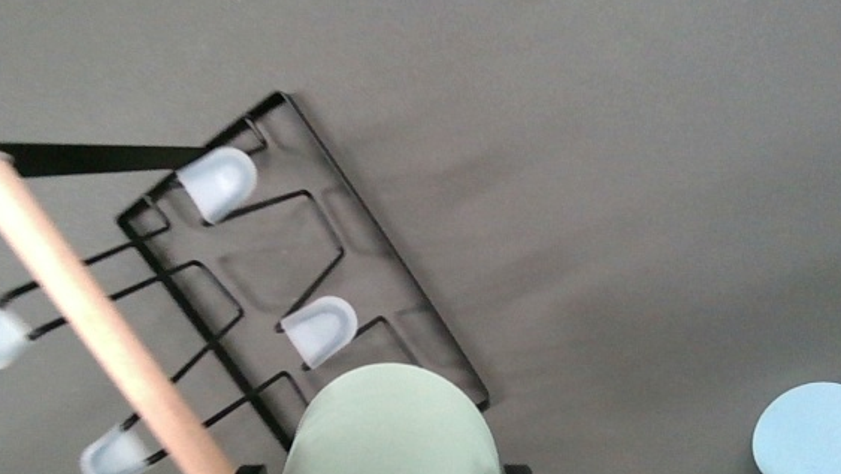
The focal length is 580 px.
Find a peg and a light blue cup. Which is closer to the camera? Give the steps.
Peg: pixel (318, 329), depth: about 20.8 cm
Light blue cup: pixel (826, 465), depth: about 30.8 cm
Comparison: 20.8 < 30.8
Answer: peg
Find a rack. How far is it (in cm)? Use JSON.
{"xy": [378, 281], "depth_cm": 36.0}
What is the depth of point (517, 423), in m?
0.376
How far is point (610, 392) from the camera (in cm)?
36.7
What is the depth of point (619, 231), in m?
0.344
